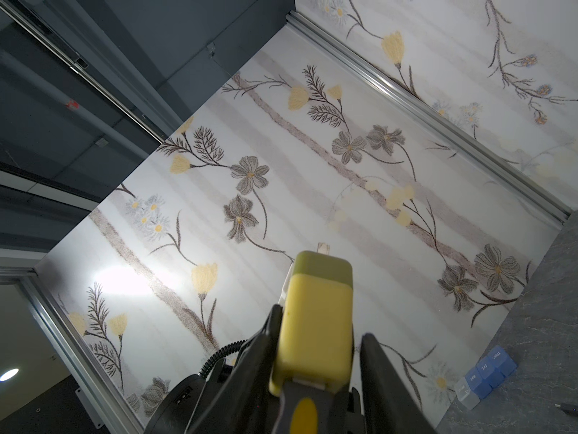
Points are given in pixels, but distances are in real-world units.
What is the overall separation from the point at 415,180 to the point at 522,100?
0.26 meters

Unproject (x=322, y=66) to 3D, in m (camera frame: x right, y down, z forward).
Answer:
(0.109, -0.442, 0.749)

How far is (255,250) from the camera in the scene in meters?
0.66

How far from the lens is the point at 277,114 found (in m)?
0.74

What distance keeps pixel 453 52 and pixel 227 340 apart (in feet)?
2.69

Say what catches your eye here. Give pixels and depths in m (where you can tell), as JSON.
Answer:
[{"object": "charger", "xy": [315, 323], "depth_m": 0.087}, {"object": "grey cable plug", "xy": [572, 410]}]

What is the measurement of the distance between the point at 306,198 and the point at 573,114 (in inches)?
22.66

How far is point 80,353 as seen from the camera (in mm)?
654

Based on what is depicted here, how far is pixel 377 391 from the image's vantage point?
0.07 meters

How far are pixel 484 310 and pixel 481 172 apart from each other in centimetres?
33.2

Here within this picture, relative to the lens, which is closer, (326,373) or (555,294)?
(326,373)

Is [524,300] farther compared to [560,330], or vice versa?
[524,300]

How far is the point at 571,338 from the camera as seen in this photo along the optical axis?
33.5cm

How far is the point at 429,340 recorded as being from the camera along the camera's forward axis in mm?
555

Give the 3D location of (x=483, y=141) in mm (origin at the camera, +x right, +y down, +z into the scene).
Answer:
(519, -186, 600)

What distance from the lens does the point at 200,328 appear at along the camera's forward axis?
0.64 m

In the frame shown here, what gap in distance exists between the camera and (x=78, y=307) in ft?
2.30

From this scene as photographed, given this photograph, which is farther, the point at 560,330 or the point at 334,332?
the point at 560,330
